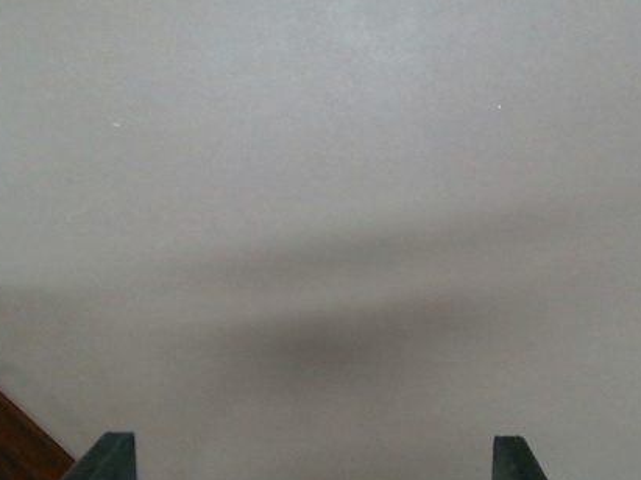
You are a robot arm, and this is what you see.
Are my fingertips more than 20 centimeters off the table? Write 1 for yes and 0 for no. 1.
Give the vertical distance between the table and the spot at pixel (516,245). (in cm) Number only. 0.0
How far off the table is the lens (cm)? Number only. 53.7
